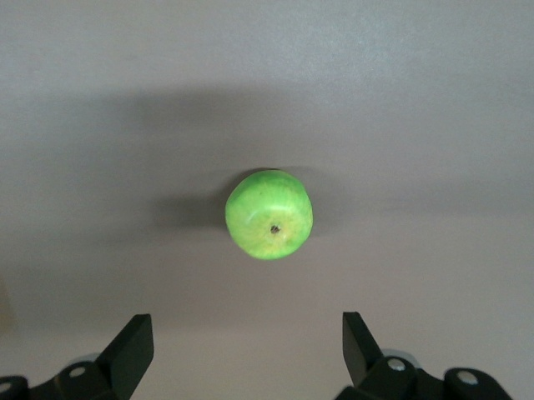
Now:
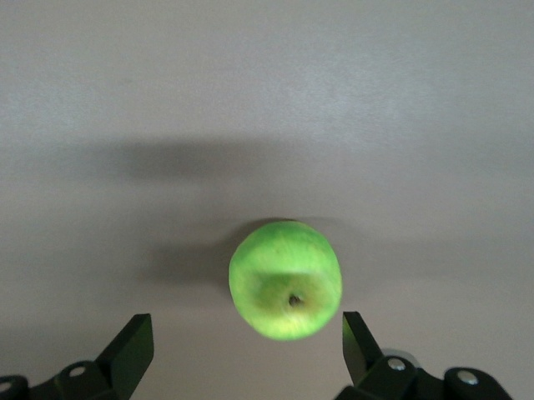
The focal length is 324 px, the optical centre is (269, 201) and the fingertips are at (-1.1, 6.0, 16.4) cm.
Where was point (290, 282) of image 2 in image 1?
[271, 216]
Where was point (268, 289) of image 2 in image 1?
[254, 221]
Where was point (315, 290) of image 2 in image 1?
[290, 221]
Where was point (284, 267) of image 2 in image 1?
[266, 204]
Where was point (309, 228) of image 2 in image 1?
[288, 175]
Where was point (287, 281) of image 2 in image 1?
[269, 215]
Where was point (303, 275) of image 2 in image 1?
[280, 210]
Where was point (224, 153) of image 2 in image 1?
[220, 103]
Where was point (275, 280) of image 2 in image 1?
[260, 214]
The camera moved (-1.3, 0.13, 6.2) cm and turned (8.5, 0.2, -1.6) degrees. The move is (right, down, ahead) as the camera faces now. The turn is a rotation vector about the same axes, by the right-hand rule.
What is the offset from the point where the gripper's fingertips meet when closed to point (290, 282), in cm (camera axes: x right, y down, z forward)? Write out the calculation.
Same point in image 1: (271, 216)
Lens distortion: small
Without the rotation = (271, 216) rotated by (-8.5, -0.2, 1.6) degrees = (269, 265)
Shift in x = 269 - 290 = -21 px
Pixels from centre = 269 - 269 = 0 px
Depth = (focal length · move right - pixels from centre · move ahead) / shift = (324 · (-1.3) - 0 · 6.2) / (-21) = (-421.2 - 0) / (-21) = -421.2 / (-21) = 20.1 cm
Right of the camera = (x - centre x) · depth / focal length = (290 - 269) · 20.1 / 324 = 1.3 cm
Down from the camera = (y - centre y) · depth / focal length = (282 - 201) · 20.1 / 324 = 5.0 cm
From the fingertips = (right, down, depth) - fingertips = (1.3, 5.0, 20.1) - (-1.1, 6.0, 16.4) = (2.4, -1.0, 3.7) cm
Between the fingers? no
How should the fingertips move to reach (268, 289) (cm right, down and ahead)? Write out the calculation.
Same point in image 1: (254, 221)
Lens distortion: small
Without the rotation = (254, 221) rotated by (-8.5, -0.2, 1.6) degrees = (251, 270)
Shift in y = 270 - 289 = -19 px
Pixels from centre = 270 - 201 = 69 px
Depth = (focal length · move down - pixels from centre · move ahead) / shift = (324 · 0.13 - 69 · 6.2) / (-19) = (42.12 - 427.8) / (-19) = -385.68 / (-19) = 20.3 cm
Right of the camera = (x - centre x) · depth / focal length = (268 - 269) · 20.3 / 324 = -0.1 cm
Down from the camera = (y - centre y) · depth / focal length = (289 - 201) · 20.3 / 324 = 5.5 cm
From the fingertips = (right, down, depth) - fingertips = (-0.1, 5.5, 20.3) - (-1.1, 6.0, 16.4) = (1.0, -0.5, 3.9) cm
Between the fingers? no
